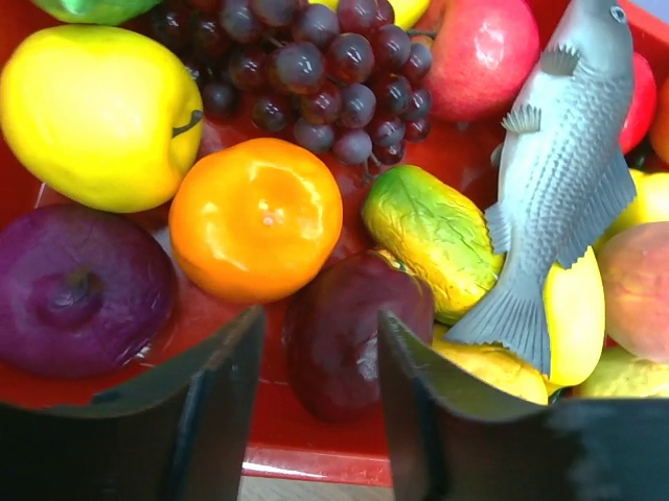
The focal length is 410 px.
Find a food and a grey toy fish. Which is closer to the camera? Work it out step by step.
Food: at (87, 279), depth ~ 16.0 cm
Grey toy fish: at (566, 187), depth ~ 21.4 cm
Comparison: 16.0 < 21.4
Closer to the camera: food
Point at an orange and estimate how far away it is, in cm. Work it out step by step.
Position in the image: (256, 213)
Opposite edges: (217, 295), (293, 144)
Span in the image = sqrt((293 - 217)**2 + (295 - 144)**2) = 169 px
Physical span ~ 7.6 cm
Depth = focal length * physical span / span in the image = 410 * 7.6 / 169 = 18.4 cm
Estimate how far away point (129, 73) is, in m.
0.16
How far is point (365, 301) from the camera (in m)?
0.19
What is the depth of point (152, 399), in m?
0.07
